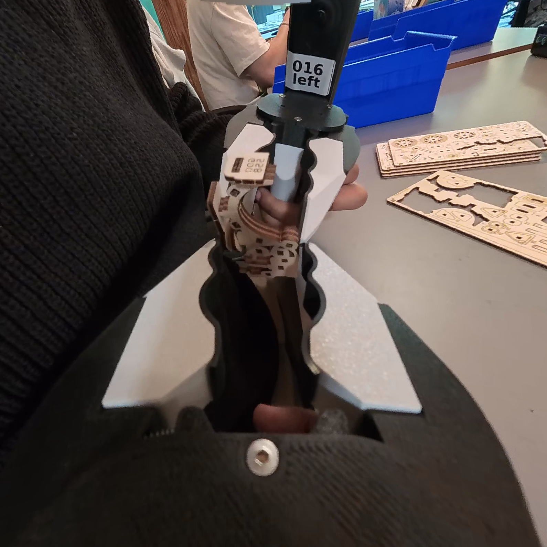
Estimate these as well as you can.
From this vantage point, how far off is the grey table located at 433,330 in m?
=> 0.199 m
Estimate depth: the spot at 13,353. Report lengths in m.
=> 0.107 m
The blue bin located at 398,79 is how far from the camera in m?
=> 0.448 m
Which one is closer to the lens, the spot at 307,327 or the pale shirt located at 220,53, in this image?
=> the spot at 307,327
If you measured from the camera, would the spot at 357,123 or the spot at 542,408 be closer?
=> the spot at 542,408
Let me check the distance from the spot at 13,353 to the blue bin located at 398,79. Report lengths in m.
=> 0.575 m
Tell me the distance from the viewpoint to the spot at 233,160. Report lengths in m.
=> 0.113 m
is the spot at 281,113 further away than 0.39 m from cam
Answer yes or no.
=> no
